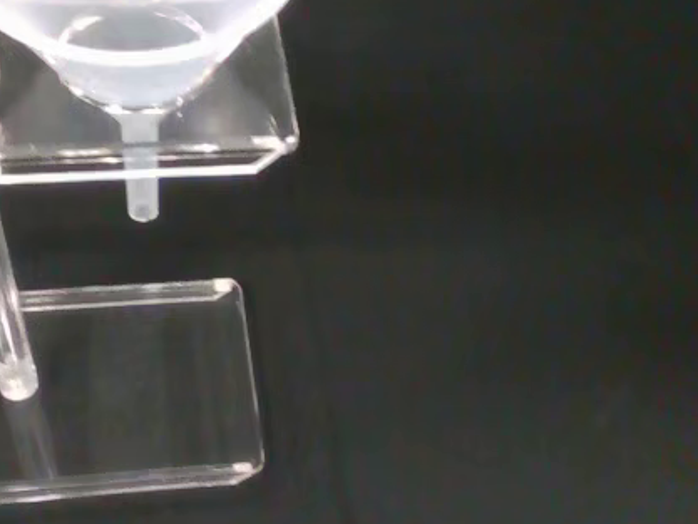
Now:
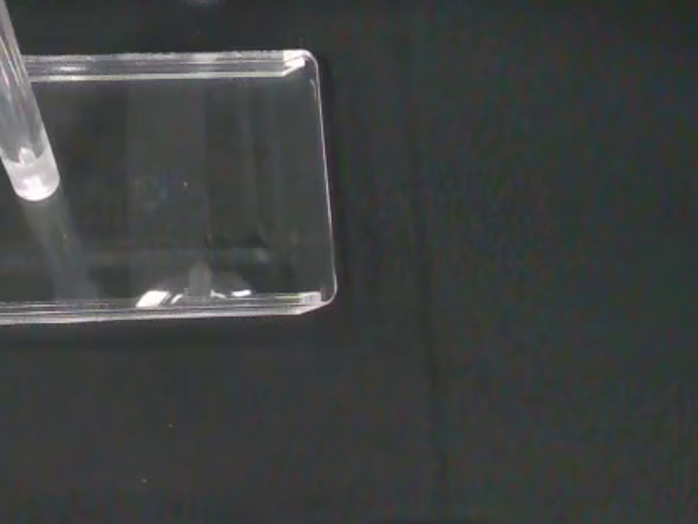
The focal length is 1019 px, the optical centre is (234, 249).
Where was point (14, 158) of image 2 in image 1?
[2, 360]
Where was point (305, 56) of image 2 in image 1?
[231, 282]
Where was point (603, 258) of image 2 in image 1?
[476, 430]
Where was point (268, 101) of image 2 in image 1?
[204, 319]
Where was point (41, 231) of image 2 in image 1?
[22, 426]
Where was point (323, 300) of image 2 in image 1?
[253, 469]
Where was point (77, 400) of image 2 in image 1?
out of view
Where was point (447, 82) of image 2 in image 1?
[344, 301]
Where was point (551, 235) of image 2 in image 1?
[434, 413]
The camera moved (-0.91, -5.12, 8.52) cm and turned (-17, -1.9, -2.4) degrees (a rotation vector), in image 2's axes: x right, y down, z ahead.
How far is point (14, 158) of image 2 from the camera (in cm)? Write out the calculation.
In image 1: (2, 360)
Lens distortion: small
With the camera's turn undone = (2, 360) rotated by (17, 1.9, 2.4) degrees = (37, 46)
Disparity in y = 46 - 158 = -112 px
Pixels from centre = 46 - 249 = -203 px
Depth = (focal length * move down - pixels from centre * move ahead) / disparity = (1019 * (-5.12) - (-203) * 8.52) / (-112) = (-5217.28 - (-1729.56)) / (-112) = -3487.72 / (-112) = 31.1 cm
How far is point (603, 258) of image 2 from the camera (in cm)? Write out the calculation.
In image 1: (476, 430)
Lens distortion: small
With the camera's turn undone = (476, 430) rotated by (17, 1.9, 2.4) degrees = (508, 136)
Disparity in y = 136 - 258 = -122 px
Pixels from centre = 136 - 249 = -113 px
Depth = (focal length * move down - pixels from centre * move ahead) / disparity = (1019 * (-5.12) - (-113) * 8.52) / (-122) = (-5217.28 - (-962.76)) / (-122) = -4254.52 / (-122) = 34.9 cm
